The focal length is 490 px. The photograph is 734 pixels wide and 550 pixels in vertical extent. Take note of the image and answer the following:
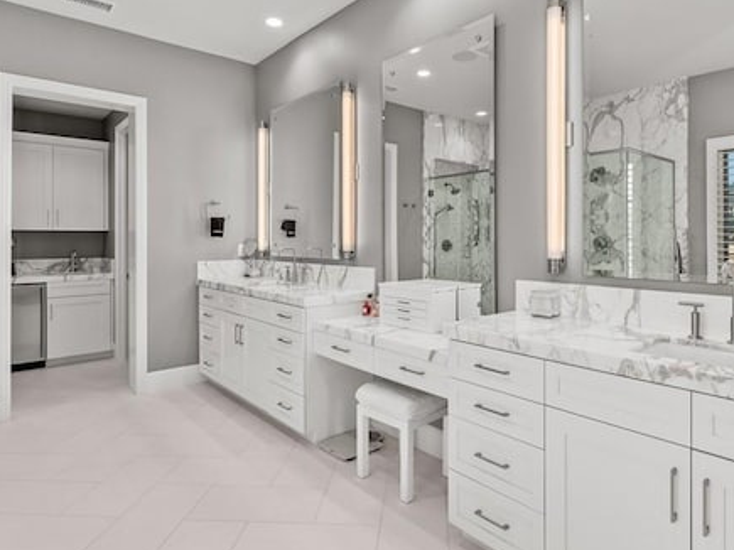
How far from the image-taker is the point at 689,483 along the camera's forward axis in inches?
51.7

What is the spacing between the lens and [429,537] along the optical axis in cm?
214

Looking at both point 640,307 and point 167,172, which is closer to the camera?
point 640,307

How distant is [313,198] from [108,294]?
2.92m

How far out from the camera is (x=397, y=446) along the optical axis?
305 centimetres

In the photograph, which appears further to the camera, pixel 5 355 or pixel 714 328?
pixel 5 355

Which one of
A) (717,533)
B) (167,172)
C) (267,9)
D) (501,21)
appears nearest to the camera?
(717,533)

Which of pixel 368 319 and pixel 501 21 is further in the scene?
pixel 368 319

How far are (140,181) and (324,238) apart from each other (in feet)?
5.42

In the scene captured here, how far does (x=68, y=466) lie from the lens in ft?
9.61

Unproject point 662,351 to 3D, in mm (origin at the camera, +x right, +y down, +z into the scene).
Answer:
(1015, 261, 1654)

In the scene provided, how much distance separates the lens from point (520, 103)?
2.32 m

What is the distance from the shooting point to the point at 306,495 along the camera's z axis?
2.52m

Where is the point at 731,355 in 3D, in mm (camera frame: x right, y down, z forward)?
(1189, 260, 1556)

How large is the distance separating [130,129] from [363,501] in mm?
3519

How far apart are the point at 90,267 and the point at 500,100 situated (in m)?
5.27

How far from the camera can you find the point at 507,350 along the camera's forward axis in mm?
1766

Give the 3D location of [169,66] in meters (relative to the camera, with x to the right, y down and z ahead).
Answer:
(-1.66, -1.77, 4.21)

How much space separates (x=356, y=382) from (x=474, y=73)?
1.95 m

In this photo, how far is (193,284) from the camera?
446 centimetres

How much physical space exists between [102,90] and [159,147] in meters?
0.57

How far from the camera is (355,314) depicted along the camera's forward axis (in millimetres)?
3171

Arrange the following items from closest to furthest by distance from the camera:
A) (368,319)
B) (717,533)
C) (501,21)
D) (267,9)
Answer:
(717,533)
(501,21)
(368,319)
(267,9)
